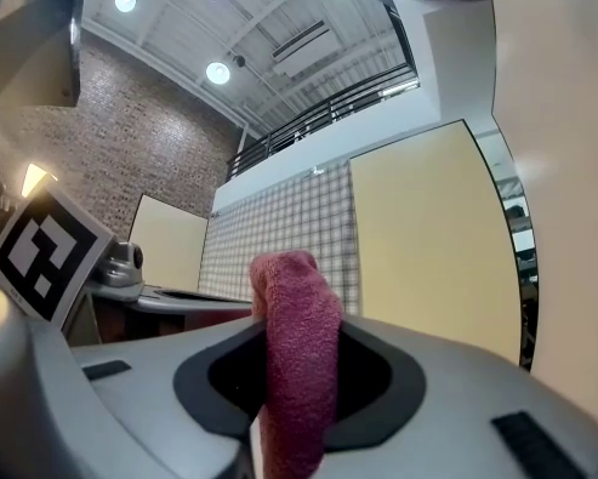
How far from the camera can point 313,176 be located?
111.3 centimetres

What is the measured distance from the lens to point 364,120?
139.0 cm

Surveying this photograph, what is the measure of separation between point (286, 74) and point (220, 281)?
3399 millimetres

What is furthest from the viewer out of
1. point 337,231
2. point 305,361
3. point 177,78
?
point 177,78

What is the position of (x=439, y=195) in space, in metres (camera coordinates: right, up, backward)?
(0.589, 0.174, -0.636)

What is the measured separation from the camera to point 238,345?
2.91 inches

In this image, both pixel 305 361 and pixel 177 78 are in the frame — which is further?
pixel 177 78

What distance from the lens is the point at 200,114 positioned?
2868mm

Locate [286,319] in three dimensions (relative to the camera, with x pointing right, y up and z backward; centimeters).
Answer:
(-0.6, -4.1, -9.1)

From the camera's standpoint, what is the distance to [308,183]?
1.127m

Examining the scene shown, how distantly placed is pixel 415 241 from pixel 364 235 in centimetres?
23.4

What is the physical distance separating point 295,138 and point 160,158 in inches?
86.77

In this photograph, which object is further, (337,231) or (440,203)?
(337,231)

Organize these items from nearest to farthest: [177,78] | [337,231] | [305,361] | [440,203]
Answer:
[305,361] → [440,203] → [337,231] → [177,78]

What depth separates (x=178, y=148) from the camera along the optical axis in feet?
8.663

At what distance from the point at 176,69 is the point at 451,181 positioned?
14.410 ft

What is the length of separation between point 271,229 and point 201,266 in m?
1.105

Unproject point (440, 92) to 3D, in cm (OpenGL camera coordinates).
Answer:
(97.7, 99.6, -82.9)

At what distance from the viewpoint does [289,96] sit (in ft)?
9.517

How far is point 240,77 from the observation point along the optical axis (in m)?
2.519

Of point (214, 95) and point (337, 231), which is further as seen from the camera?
point (214, 95)

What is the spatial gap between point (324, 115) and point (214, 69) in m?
2.013

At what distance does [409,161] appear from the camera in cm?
74.2
